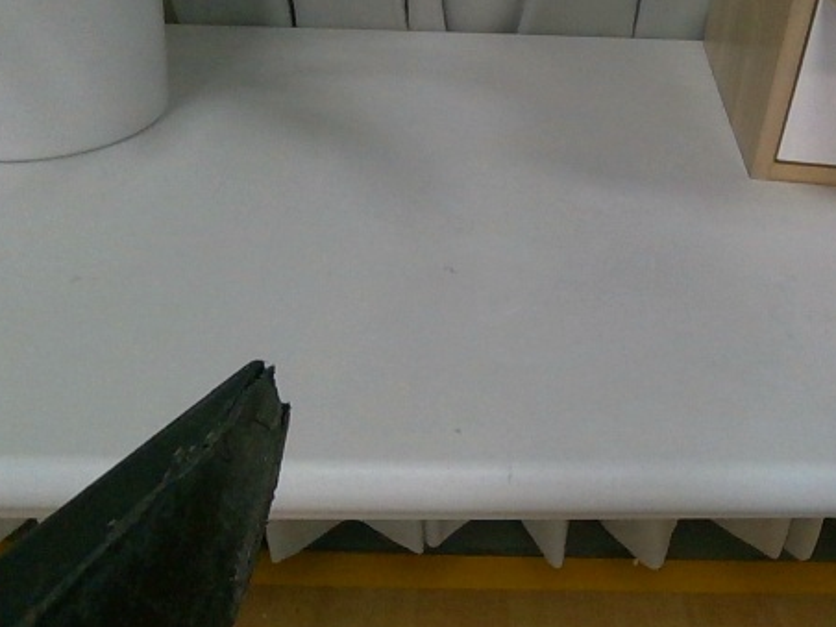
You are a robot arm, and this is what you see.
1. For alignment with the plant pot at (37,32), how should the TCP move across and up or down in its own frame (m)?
It's 0.261 m left and 0.031 m down in the gripper's frame.
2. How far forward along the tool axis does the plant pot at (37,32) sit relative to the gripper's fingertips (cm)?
31.8 cm from the fingertips.
